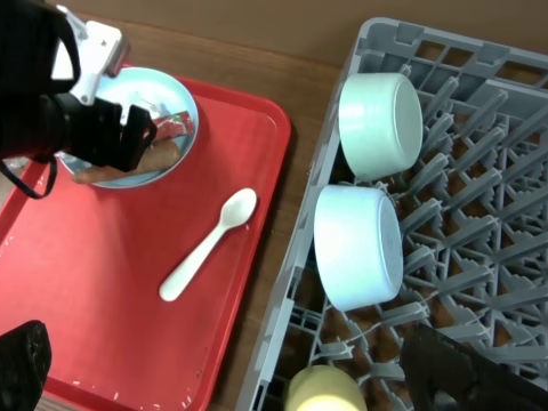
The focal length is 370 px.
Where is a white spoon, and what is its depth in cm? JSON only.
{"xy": [238, 209], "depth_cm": 43.4}
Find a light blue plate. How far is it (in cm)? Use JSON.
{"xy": [144, 87], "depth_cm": 51.1}
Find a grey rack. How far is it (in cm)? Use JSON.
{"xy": [464, 275], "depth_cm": 37.0}
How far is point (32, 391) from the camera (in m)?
0.09
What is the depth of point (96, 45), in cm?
34.2
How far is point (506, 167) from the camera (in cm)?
45.7
